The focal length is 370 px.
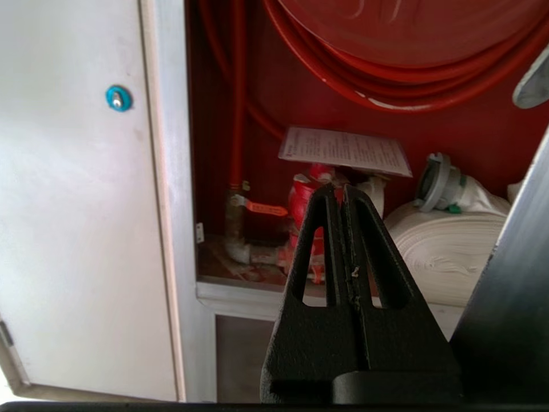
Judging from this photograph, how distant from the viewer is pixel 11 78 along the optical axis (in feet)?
2.485

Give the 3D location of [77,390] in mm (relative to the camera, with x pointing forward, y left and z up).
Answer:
(1283, 646, -610)

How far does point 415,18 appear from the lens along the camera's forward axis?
41.4 centimetres

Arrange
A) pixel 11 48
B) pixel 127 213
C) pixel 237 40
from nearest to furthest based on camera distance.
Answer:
1. pixel 237 40
2. pixel 11 48
3. pixel 127 213

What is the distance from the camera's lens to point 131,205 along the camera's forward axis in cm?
87.4

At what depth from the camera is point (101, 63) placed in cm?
71.4

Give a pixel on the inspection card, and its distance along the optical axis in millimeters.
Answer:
[345, 151], 551 millimeters

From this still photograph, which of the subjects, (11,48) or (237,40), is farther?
(11,48)

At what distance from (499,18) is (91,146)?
2.490 feet

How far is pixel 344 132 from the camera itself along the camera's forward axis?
62.5cm

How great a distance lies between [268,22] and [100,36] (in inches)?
12.62

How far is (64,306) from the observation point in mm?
1078

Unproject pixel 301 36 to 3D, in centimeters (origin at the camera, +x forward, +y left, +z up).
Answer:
(49.7, -3.7, 22.6)

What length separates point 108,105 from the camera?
75.5cm

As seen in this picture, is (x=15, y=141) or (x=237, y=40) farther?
(x=15, y=141)

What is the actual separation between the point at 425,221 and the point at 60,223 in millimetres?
824

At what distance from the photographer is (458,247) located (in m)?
0.615

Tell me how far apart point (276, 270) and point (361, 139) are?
0.980ft
